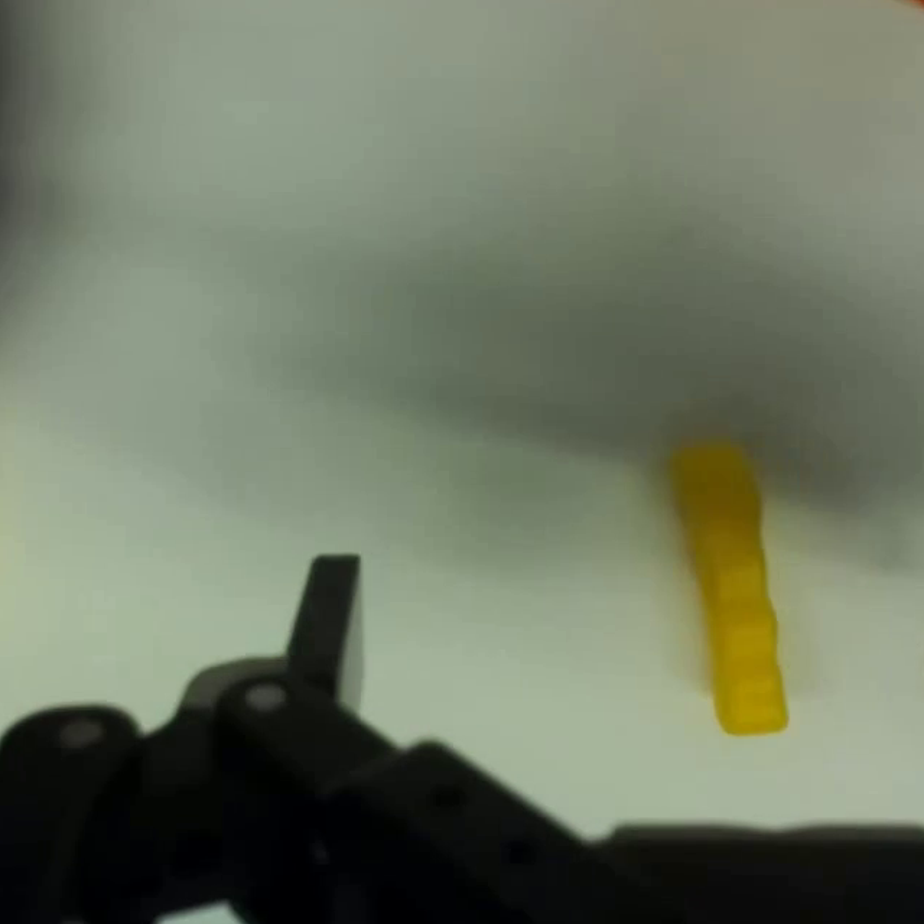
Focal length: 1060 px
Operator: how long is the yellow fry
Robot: 2.1 inches
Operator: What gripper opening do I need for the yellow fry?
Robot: 0.4 inches
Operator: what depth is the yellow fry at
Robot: 6.8 inches
